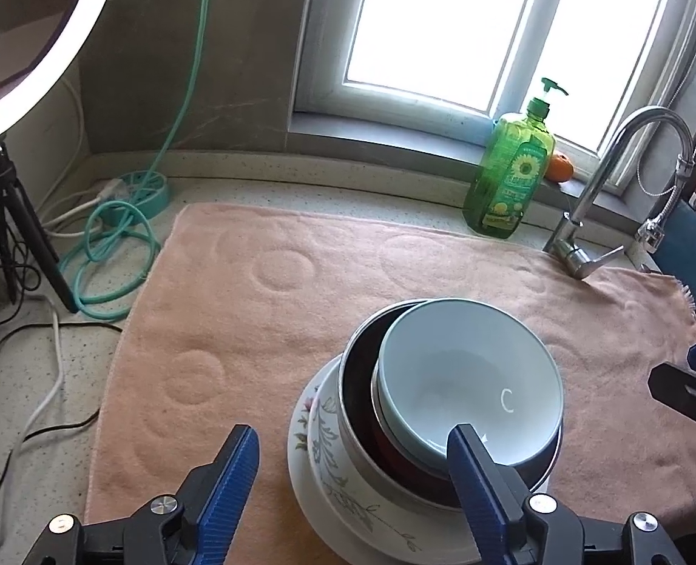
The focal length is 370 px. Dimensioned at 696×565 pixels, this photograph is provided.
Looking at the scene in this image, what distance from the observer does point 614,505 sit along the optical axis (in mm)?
254

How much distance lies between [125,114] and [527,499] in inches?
26.67

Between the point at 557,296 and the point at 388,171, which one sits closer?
the point at 557,296

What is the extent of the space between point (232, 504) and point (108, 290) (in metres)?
0.40

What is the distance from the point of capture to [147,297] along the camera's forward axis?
32.9 centimetres

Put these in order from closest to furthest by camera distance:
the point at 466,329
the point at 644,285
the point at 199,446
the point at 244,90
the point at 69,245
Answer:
the point at 466,329, the point at 199,446, the point at 69,245, the point at 244,90, the point at 644,285

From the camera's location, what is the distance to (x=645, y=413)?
34.4 centimetres

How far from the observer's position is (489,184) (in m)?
0.55

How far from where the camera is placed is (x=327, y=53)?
1.871 ft

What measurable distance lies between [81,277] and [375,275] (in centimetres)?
36.6

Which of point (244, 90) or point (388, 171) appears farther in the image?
point (388, 171)

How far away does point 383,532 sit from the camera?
0.20 metres

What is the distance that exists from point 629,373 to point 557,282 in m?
0.17

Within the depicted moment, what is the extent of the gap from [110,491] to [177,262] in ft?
0.80

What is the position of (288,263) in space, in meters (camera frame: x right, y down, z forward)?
(-0.065, -0.022, 0.407)

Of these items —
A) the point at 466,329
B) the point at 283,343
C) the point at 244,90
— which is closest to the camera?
the point at 466,329

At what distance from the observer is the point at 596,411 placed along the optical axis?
335 millimetres

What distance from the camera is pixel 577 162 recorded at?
74.7 cm

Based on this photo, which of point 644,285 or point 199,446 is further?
point 644,285

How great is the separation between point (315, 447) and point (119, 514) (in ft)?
0.52

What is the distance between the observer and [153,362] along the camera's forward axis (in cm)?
28.8

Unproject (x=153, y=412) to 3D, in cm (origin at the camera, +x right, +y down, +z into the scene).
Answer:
(-15.8, 10.0, 25.8)

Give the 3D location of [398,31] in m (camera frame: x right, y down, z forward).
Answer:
(0.088, -0.470, 0.573)
